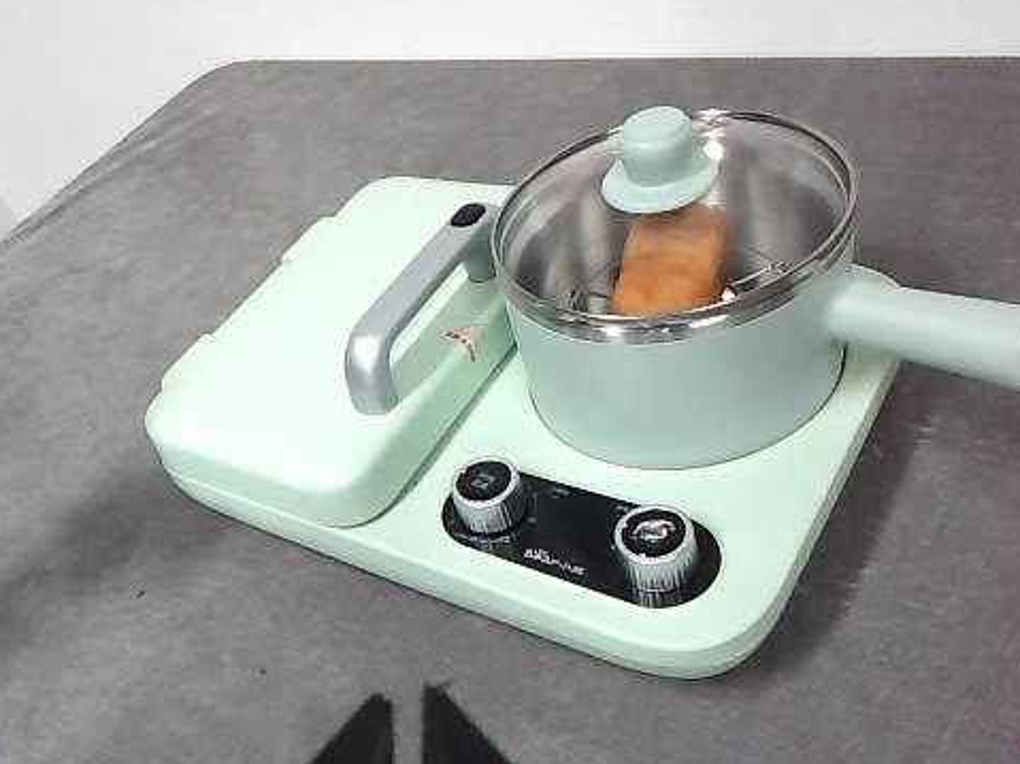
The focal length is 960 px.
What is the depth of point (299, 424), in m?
0.500
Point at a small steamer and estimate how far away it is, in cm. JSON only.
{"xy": [663, 360], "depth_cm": 40.2}
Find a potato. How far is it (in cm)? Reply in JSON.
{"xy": [669, 260], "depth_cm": 42.9}
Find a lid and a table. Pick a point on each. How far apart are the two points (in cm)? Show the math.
Lid: pixel (673, 190), depth ≈ 41.1 cm
Table: pixel (24, 541), depth ≈ 63.5 cm
Difference in the image plane ≈ 39.9 cm
Depth difference = 63.5 − 41.1 = 22.4 cm
Total distance = √(difference in the image plane² + depth difference²) = √(39.9² + 22.4²) = 45.8 cm
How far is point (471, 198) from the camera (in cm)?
58.7
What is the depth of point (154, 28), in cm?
111.5
